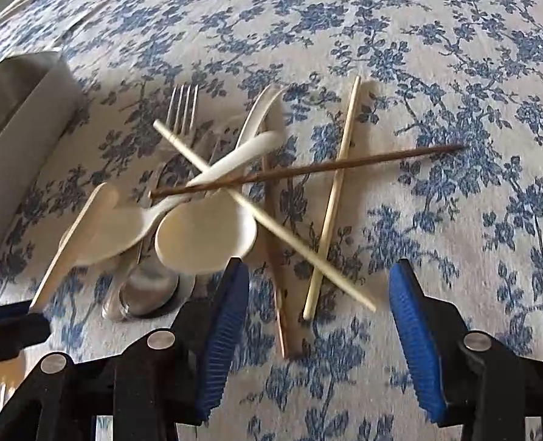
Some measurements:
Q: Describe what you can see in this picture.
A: A gripper with two fingers is over a loose pile of chopsticks, spoons and a fork lying on a cloth with a blue floral pattern, with part of a grey container at the left edge.
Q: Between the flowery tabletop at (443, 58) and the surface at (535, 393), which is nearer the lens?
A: The surface at (535, 393) is the nearer one.
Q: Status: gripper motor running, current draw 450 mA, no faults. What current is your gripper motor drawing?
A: 450 mA
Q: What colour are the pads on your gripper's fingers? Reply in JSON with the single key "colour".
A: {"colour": "blue"}
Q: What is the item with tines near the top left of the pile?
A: A metal fork
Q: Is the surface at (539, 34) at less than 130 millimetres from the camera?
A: no
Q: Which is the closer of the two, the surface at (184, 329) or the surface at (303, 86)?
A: The surface at (184, 329), it seems.
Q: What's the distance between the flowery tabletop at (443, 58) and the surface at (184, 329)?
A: Estimated: 317 millimetres.
